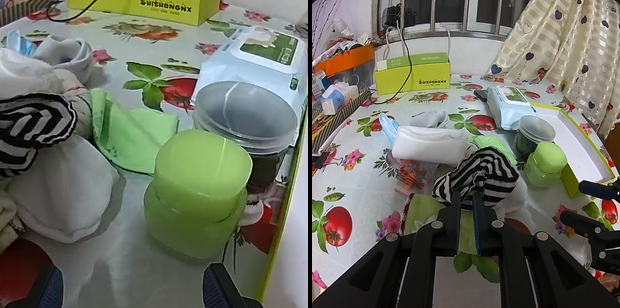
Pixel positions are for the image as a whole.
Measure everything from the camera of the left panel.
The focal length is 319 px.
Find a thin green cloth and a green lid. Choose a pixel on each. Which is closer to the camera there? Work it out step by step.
Thin green cloth: pixel (131, 132), depth ~ 24.9 cm
Green lid: pixel (201, 183), depth ~ 14.8 cm
Compare the depths: 14.8 < 24.9
Answer: green lid
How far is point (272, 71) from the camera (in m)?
0.233
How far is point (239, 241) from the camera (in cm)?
19.6
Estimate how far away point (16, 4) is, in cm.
50.8
